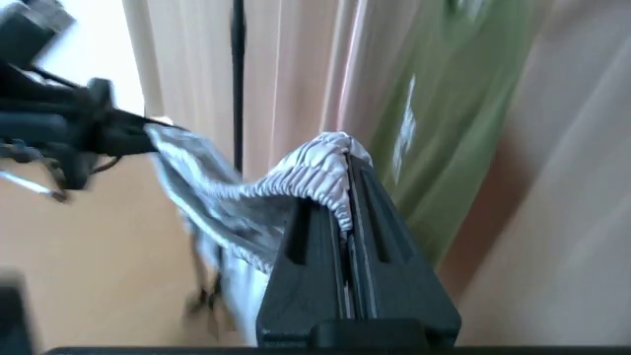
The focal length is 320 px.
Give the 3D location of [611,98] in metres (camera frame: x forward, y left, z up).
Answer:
(0.382, -0.363, 0.099)

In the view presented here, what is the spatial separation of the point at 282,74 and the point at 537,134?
0.57 metres

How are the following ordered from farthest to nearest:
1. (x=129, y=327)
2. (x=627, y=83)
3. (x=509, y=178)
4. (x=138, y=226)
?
(x=138, y=226) → (x=129, y=327) → (x=509, y=178) → (x=627, y=83)

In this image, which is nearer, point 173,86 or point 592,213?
point 592,213

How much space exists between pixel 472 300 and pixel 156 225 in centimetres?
106.5

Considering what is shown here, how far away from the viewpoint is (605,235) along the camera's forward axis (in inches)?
17.15

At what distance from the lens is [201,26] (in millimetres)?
916

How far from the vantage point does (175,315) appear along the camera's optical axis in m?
0.94

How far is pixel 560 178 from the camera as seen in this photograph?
0.45 meters

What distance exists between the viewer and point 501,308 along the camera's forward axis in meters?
0.60

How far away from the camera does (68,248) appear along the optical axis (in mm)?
1095

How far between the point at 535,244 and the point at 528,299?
11.7cm

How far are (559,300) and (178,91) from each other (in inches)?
49.49

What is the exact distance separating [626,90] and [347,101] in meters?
0.43

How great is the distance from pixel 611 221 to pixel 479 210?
17.3cm

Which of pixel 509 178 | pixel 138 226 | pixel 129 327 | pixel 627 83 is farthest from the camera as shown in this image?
pixel 138 226

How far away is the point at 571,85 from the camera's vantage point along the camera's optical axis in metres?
0.41

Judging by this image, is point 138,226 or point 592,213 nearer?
point 592,213

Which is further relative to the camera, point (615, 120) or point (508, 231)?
point (508, 231)

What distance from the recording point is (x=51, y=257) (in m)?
1.07

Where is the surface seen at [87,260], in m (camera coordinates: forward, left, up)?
(1.061, 0.762, -0.276)

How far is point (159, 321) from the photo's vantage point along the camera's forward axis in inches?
36.41

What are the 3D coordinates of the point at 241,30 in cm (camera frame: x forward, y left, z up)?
(74.1, 16.9, 34.8)
